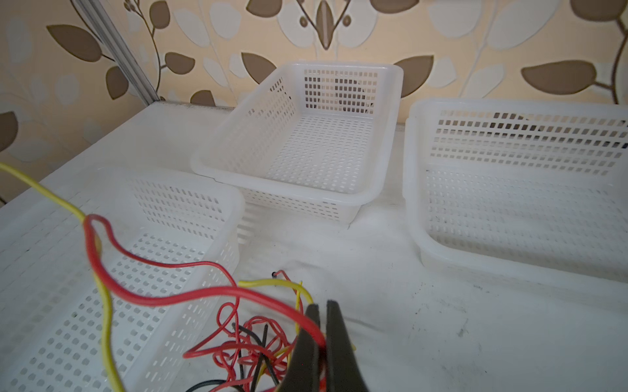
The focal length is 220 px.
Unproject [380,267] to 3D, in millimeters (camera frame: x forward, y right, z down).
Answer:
(291, 78, 95)

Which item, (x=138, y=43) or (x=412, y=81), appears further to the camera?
(x=138, y=43)

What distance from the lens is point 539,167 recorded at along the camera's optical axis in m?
0.349

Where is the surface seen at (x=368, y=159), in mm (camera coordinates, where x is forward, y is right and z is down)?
(410, 87, -54)

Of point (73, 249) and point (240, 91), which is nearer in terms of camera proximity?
point (73, 249)

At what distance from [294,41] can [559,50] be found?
0.470m

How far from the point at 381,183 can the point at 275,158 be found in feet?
0.857

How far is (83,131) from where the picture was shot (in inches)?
22.91

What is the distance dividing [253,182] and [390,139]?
181mm

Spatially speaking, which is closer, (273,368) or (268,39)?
(273,368)

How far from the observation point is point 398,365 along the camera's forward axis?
0.740 ft

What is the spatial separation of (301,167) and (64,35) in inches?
25.86

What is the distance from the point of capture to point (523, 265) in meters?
0.177

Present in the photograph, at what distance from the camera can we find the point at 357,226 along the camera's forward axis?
0.333 meters

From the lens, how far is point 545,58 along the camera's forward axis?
37.2 cm

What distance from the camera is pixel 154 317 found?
271 mm

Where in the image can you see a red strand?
(203, 294)

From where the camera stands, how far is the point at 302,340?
0.235 ft
